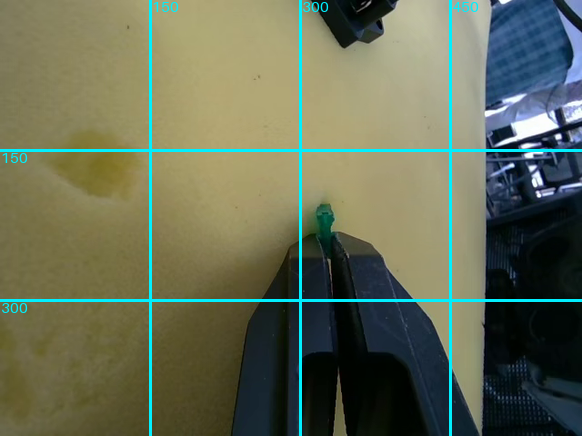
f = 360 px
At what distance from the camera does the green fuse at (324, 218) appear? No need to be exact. About 10 cm.
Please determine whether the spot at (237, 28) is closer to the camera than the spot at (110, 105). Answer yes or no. No.
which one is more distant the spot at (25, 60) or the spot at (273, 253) The spot at (273, 253).
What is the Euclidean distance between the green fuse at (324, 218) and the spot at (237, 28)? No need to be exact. About 6 cm.
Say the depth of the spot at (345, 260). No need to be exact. About 8 cm.
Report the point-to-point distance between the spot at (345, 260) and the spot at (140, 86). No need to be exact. About 6 cm.
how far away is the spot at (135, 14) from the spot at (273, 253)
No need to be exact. About 6 cm.
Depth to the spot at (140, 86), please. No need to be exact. About 7 cm.
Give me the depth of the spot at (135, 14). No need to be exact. About 8 cm.
